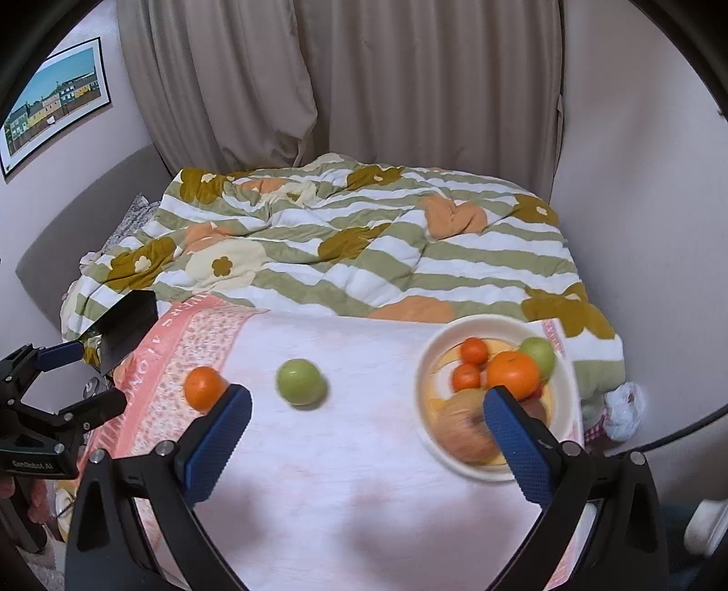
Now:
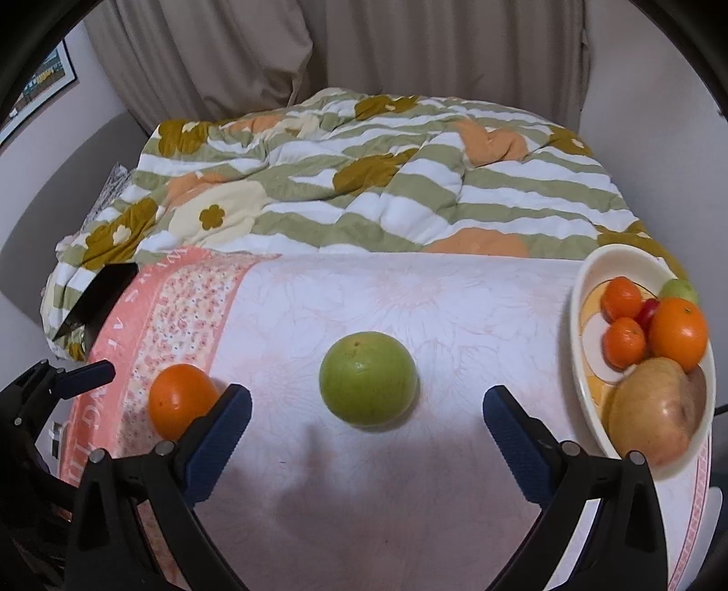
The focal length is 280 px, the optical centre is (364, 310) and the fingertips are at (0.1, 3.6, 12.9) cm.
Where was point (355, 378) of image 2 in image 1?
[289, 377]
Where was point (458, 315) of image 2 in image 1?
[355, 357]
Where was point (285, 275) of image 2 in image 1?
[268, 325]
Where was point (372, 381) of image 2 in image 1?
[297, 379]
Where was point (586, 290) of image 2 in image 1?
[444, 345]
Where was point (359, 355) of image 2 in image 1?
[293, 367]
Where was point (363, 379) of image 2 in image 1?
[293, 378]
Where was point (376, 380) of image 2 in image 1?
[298, 379]
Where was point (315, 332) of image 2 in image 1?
[280, 358]
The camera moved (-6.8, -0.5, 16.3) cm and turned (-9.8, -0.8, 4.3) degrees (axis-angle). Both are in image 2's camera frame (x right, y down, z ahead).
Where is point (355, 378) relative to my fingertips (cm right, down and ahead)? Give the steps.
In image 1: (289, 377)
Lens distortion: too large to triangulate
Depth by eye ~ 13.1 cm
Right of the camera = (x - centre x) * depth / focal length = (355 - 364) * 13.1 / 280 = -0.4 cm
Down from the camera = (y - centre y) * depth / focal length = (378 - 310) * 13.1 / 280 = 3.2 cm
From the fingertips = (right, down, depth) - fingertips = (-0.4, 3.2, 13.1) - (0.1, 3.6, 12.9) = (-0.5, -0.4, 0.2) cm
Between the fingers? yes
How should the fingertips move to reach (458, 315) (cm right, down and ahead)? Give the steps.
In image 1: (355, 357)
Lens distortion: small
With the camera's turn undone = (355, 357) rotated by (9.8, 0.8, -4.3) degrees = (361, 309)
Disparity in x = 361 - 458 = -97 px
Pixels from centre = 361 - 364 = -3 px
Depth = (focal length * move right - pixels from centre * move ahead) / disparity = (280 * (-6.8) - (-3) * 16.3) / (-97) = (-1904 - (-48.9)) / (-97) = -1855.1 / (-97) = 19.1 cm
Right of the camera ~ 6.7 cm
Down from the camera ~ 0.4 cm
From the fingertips = (right, down, depth) - fingertips = (6.7, 0.4, 19.1) - (0.1, 3.6, 12.9) = (6.6, -3.2, 6.2) cm
Between the fingers? no
